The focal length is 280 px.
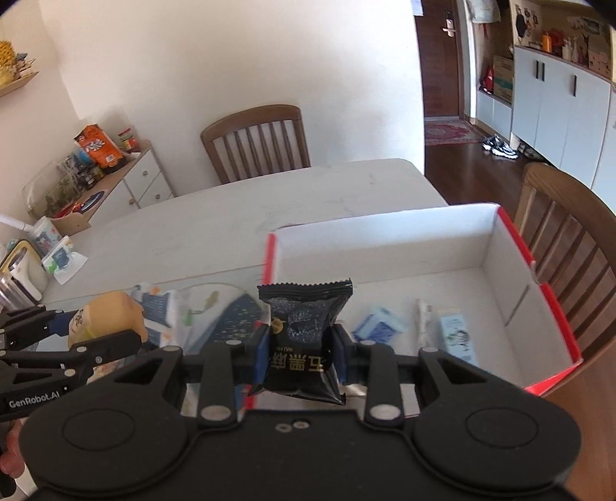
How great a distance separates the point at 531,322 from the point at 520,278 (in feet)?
0.160

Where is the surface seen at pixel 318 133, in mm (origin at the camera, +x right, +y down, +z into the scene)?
(74, -577, 1178)

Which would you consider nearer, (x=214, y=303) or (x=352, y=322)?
(x=352, y=322)

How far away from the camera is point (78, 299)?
49.9 cm

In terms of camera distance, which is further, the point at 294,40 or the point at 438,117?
the point at 438,117

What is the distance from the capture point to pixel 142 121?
1.070 meters

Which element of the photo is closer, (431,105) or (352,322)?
(352,322)

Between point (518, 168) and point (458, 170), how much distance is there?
576 mm

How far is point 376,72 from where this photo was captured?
97.6cm

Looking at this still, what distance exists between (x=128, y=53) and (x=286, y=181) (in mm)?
1049

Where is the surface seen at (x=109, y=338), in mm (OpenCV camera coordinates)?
(-124, 48, 151)

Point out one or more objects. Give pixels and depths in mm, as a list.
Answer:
- small light blue carton [456,337]: 258 mm
- black snack packet [302,335]: 127 mm
- pale blue sachet [379,325]: 305 mm
- red box [272,254]: 302 mm

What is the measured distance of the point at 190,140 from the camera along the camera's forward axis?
3.837ft

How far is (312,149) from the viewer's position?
1.235 m

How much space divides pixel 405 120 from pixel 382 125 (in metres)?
0.112

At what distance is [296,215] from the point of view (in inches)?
20.35

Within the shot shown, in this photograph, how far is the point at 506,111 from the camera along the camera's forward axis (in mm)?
1726

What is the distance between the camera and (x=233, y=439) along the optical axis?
0.049m
